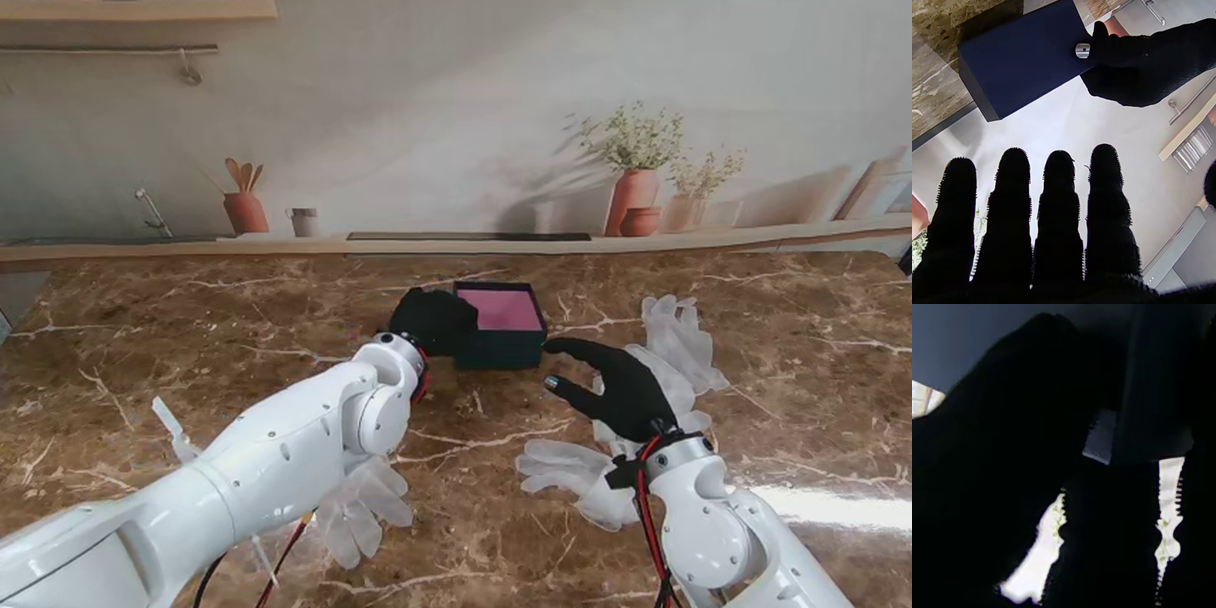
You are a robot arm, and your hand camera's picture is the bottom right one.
In three-dimensional space, how far apart are the spot at (1043,556) and the spot at (996,429)?
around 0.61 m
The spot at (996,429) is less than 0.1 m from camera, true?
yes
At what distance from the camera does the spot at (1140,378) appear?
around 0.10 m
Guess how far the spot at (1204,318) is from the lens.
around 0.10 m
the depth at the spot at (980,390)?
around 0.08 m
is the spot at (1043,556) more distant from the lens than the spot at (974,469)
yes
How far does the camera sit from the spot at (1146,310)?
around 0.09 m
Quick check: how far is the spot at (1204,318) from the spot at (980,390)?
around 0.06 m
